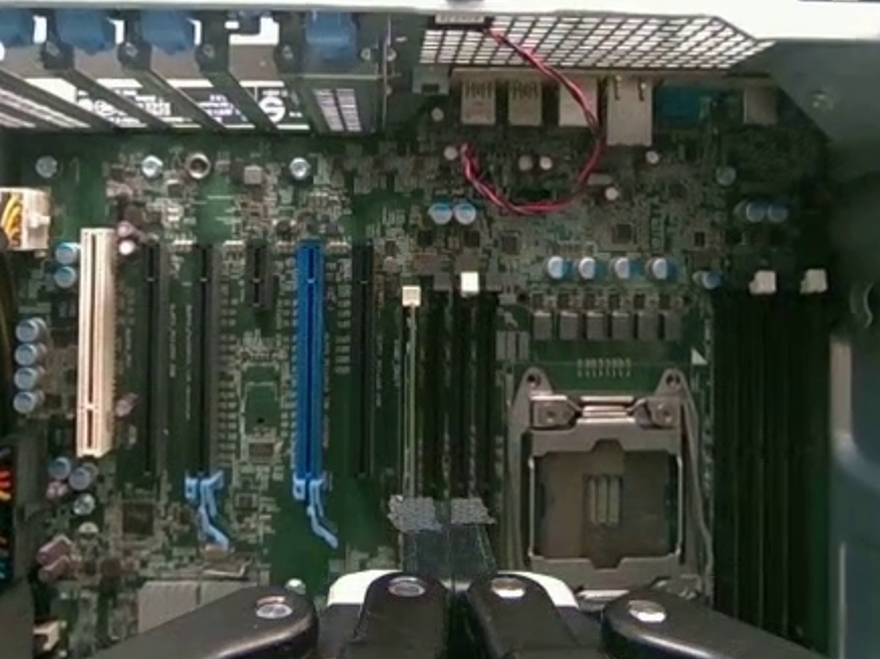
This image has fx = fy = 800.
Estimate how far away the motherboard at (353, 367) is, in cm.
31.2
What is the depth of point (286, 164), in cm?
31.6
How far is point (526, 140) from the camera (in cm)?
31.7
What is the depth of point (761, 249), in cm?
31.8
